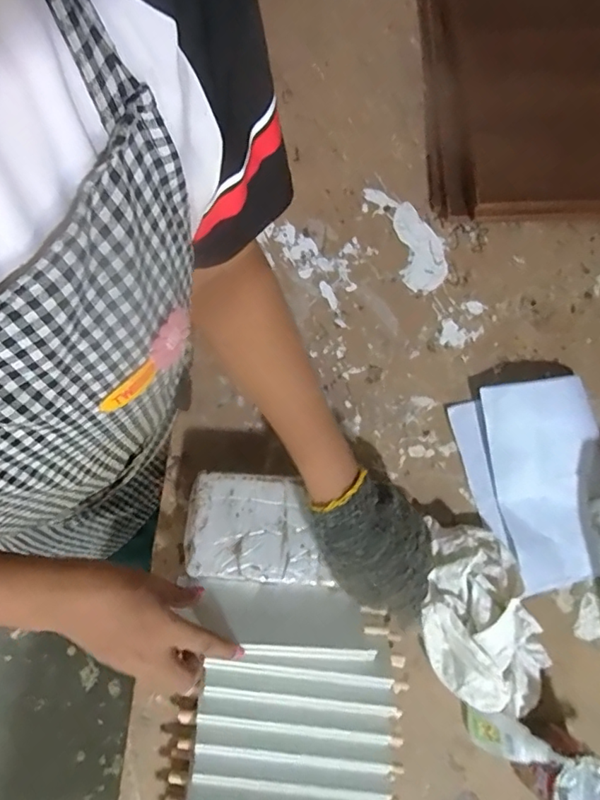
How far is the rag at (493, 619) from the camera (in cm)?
50.5
